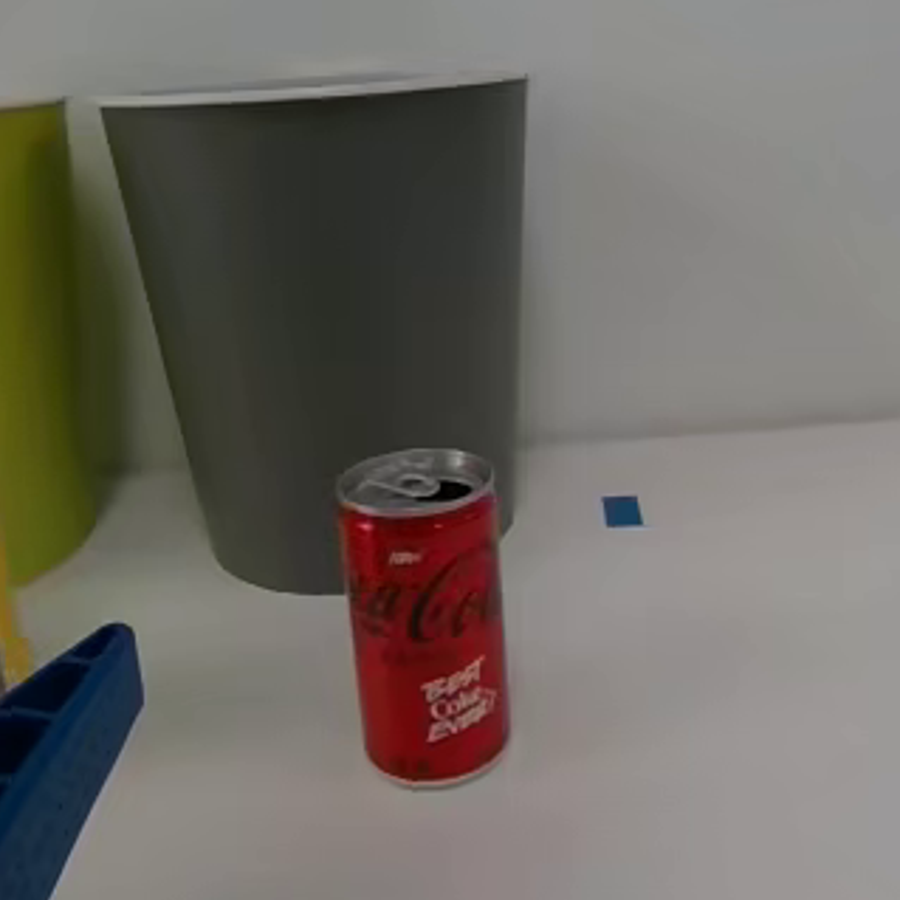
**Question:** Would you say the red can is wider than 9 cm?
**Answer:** No

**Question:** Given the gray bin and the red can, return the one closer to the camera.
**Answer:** red can

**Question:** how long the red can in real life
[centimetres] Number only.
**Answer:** 11.4

